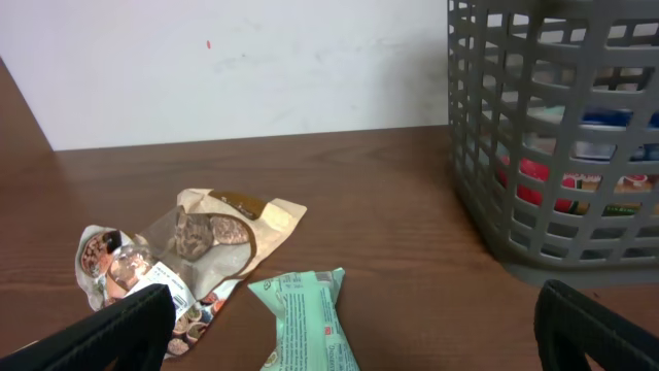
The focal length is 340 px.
### In a straight line, how far is the teal packet seen at (308, 319) from the fingertips? Roughly is fine.
about 153 mm

